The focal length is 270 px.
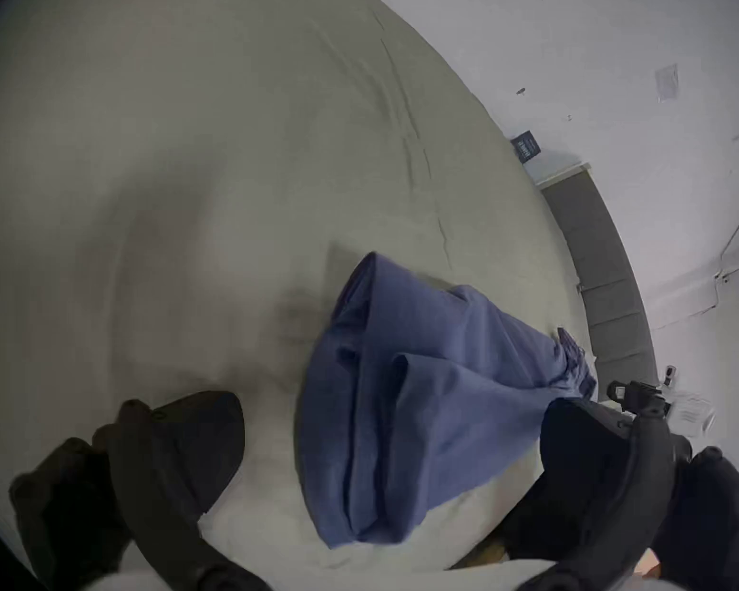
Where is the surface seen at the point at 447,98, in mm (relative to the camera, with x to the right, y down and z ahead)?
(144, -382, 416)

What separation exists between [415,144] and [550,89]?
3.612 feet

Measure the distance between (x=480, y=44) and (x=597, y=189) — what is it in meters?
0.911

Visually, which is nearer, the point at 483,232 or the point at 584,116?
the point at 483,232

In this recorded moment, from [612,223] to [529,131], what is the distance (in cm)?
59.4

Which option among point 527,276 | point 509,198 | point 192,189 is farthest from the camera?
point 509,198

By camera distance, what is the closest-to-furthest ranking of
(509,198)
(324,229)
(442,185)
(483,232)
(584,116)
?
(324,229)
(442,185)
(483,232)
(509,198)
(584,116)

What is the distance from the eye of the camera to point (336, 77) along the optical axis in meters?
0.181

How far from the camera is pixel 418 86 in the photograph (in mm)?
322

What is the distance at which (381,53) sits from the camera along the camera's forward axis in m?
0.272

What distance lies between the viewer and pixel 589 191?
98.4 cm

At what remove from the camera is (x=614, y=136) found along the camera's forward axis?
0.832 m

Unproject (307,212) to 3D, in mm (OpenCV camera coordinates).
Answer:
(-33, -43, 135)

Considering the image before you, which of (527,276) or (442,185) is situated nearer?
(442,185)

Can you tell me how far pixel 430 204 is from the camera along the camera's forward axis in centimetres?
22.8

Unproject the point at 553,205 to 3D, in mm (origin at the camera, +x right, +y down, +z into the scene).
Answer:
(939, -449, 1114)

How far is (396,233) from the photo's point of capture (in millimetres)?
182

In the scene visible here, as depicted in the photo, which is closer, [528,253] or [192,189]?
[192,189]

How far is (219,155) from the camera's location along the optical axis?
0.341 ft

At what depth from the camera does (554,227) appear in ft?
3.177

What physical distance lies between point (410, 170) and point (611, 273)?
3.878 feet

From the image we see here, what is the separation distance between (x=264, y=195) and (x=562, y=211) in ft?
4.717

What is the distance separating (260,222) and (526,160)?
1.480 m
